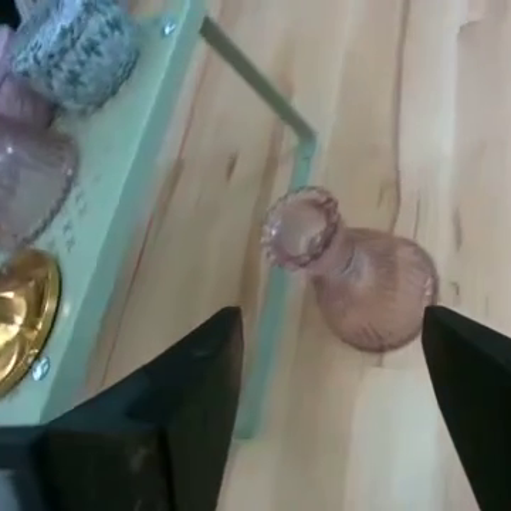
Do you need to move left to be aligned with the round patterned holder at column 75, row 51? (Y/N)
Y.
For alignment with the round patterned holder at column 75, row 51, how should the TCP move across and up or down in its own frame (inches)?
Left 4.4 inches and up 2.7 inches.
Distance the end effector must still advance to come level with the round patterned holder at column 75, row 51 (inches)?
Around 5.3 inches.
